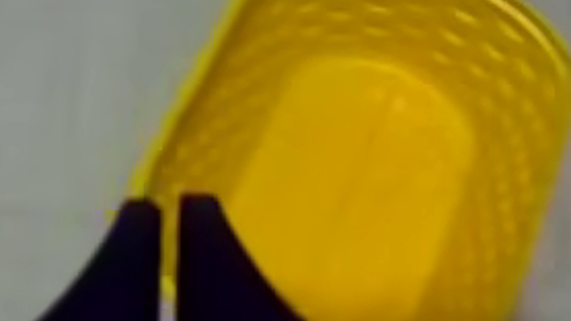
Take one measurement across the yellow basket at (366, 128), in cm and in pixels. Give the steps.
Real size ≈ 18.2 cm
Edges: (209, 46), (534, 235)
Size in the image = √((534 − 209)² + (235 − 46)²) = 376 px
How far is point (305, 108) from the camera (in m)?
0.474
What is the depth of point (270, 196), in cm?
45.4
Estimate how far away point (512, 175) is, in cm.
39.5
